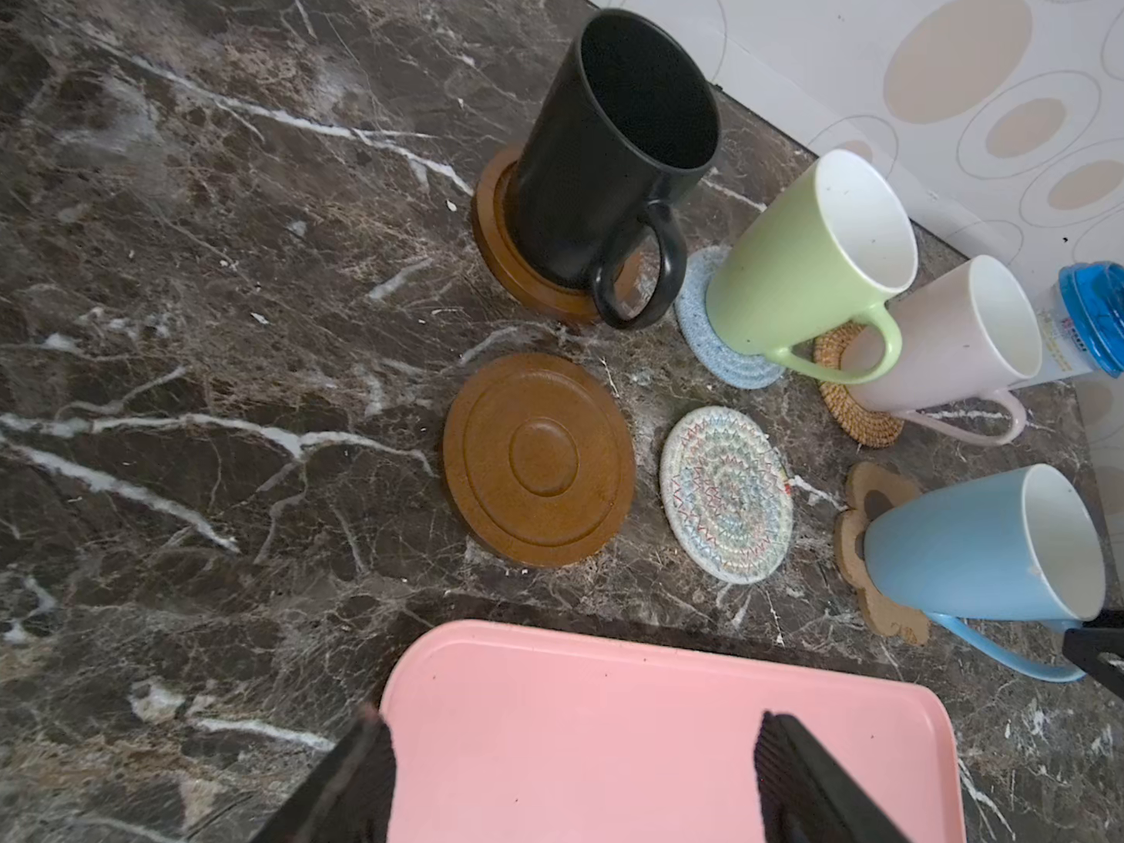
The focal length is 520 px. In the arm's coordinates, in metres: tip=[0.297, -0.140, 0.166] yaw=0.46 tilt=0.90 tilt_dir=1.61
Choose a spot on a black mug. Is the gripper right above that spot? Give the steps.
Black mug: at (619, 141)
Going straight down, the gripper lands at: (413, 689)
Error right in the image ~ 0.046 m
Error up in the image ~ 0.205 m
Image right, in the arm's axes = (cos(yaw), sin(yaw)) = (cos(0.46), sin(0.46)) = (0.896, 0.444)
Image up, in the arm's axes = (-sin(yaw), cos(yaw)) = (-0.444, 0.896)
Move = error right * image right + error up * image up = 0.046 * (0.896, 0.444) + 0.205 * (-0.444, 0.896) = (-0.050, 0.204) m
New position = tip + move = (0.297, -0.140) + (-0.050, 0.204) = (0.247, 0.064) m
Length of the move = sqrt((-0.050)**2 + 0.204**2) = 0.210 m
Lined up (within 0.02 m)? 0.210 >= 0.02, so no
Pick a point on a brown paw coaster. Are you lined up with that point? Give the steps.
Brown paw coaster: at (876, 488)
Going straight down, the gripper lands at: (413, 689)
Error right in the image ~ 0.335 m
Error up in the image ~ 0.123 m
Image right, in the arm's axes = (cos(yaw), sin(yaw)) = (cos(0.46), sin(0.46)) = (0.896, 0.444)
Image up, in the arm's axes = (-sin(yaw), cos(yaw)) = (-0.444, 0.896)
Move = error right * image right + error up * image up = 0.335 * (0.896, 0.444) + 0.123 * (-0.444, 0.896) = (0.246, 0.259) m
New position = tip + move = (0.297, -0.140) + (0.246, 0.259) = (0.543, 0.119) m
Length of the move = sqrt(0.246**2 + 0.259**2) = 0.357 m
Lined up (within 0.02 m)? 0.357 >= 0.02, so no
